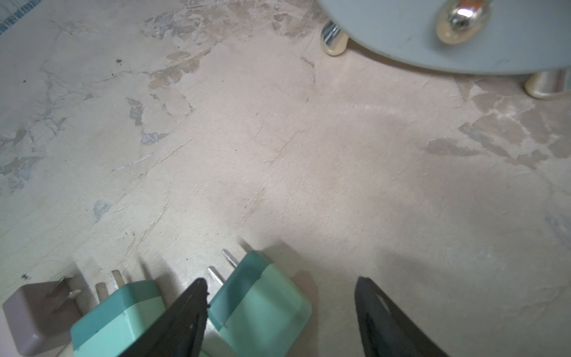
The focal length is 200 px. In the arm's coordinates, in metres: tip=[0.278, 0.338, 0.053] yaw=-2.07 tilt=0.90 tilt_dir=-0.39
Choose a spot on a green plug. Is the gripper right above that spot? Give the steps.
Green plug: at (259, 305)
Spot straight below the gripper: (285, 290)
Gap right in the picture ≈ -0.012 m
Gap up in the picture ≈ -0.007 m
Picture right, in the arm's axes = (cos(yaw), sin(yaw)) = (cos(-2.07), sin(-2.07)) = (-0.479, -0.878)
Picture up, in the arm's axes = (-sin(yaw), cos(yaw)) = (0.878, -0.479)
Move = gap right * picture right + gap up * picture up = -0.012 * (-0.479, -0.878) + (-0.007) * (0.878, -0.479) = (0.000, 0.014) m
Goal = tip + move = (0.278, 0.338) + (0.000, 0.014) = (0.278, 0.352) m
Distance to move = sqrt(0.000^2 + 0.014^2) = 0.014 m
Lined up (within 0.02 m)? 0.014 < 0.02, so yes
